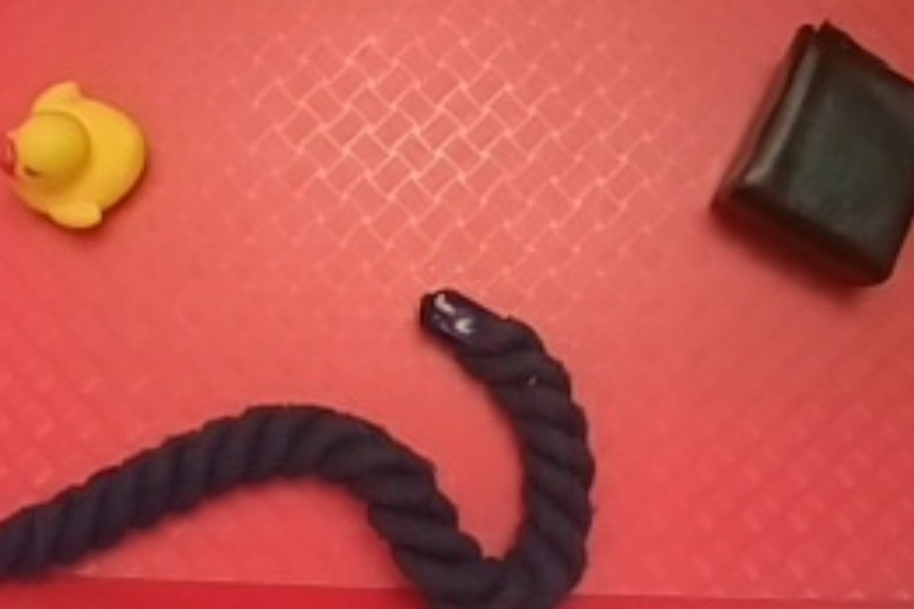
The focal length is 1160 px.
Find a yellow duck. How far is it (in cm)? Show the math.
Position in the image: (75, 152)
Endpoints: (30, 203), (115, 110)
Apparent span = sqrt((115 - 30)^2 + (203 - 110)^2) = 126 px
True span ≈ 3.1 cm
Depth = focal length * true span / apparent span = 1160 * 3.1 / 126 = 28.5 cm
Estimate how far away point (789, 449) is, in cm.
29.0
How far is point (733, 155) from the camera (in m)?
0.297
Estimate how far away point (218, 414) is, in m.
0.293
